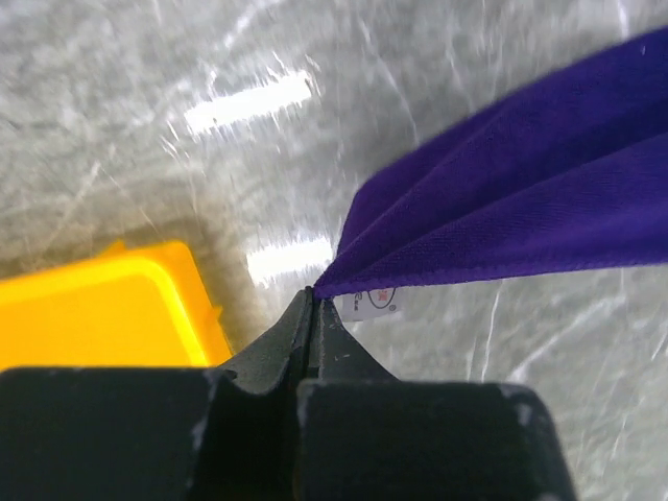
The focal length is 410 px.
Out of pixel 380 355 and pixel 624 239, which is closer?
pixel 624 239

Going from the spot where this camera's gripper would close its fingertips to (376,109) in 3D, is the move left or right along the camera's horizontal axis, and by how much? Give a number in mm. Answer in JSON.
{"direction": "right", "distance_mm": 31}

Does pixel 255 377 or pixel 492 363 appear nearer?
pixel 255 377

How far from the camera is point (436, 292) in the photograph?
0.923 ft

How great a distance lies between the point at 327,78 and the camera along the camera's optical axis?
0.23 m

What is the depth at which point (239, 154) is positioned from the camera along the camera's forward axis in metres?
0.24

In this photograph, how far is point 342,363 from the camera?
0.08 meters

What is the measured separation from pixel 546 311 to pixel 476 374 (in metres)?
0.07

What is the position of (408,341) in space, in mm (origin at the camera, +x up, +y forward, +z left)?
(-65, 297, -55)

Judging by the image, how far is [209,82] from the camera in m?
0.23

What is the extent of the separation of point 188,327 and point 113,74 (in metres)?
0.15

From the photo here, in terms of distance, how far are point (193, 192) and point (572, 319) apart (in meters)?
0.28

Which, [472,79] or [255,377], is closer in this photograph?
[255,377]

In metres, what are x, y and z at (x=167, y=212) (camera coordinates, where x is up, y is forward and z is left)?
(0.026, 0.258, 0.105)

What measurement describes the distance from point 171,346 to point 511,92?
0.28 m

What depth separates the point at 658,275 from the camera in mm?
277

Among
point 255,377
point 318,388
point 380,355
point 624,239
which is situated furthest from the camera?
point 380,355

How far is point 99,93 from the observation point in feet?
0.76

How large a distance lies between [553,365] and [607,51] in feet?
0.70

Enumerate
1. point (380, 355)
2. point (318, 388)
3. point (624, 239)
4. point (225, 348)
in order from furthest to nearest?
point (380, 355) > point (225, 348) > point (624, 239) > point (318, 388)

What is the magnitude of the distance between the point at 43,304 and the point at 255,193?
172 mm

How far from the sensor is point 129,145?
242 millimetres

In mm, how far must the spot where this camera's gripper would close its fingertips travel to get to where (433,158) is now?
128

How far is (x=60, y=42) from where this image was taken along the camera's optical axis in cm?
22.1

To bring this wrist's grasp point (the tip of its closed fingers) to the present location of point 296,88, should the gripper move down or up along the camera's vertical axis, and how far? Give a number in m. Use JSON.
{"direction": "up", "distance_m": 0.111}

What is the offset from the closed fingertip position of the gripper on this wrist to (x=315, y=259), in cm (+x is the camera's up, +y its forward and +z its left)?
(1.4, 12.2, 0.5)

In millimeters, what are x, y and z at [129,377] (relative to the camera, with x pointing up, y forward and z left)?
(-10, 34, 17)
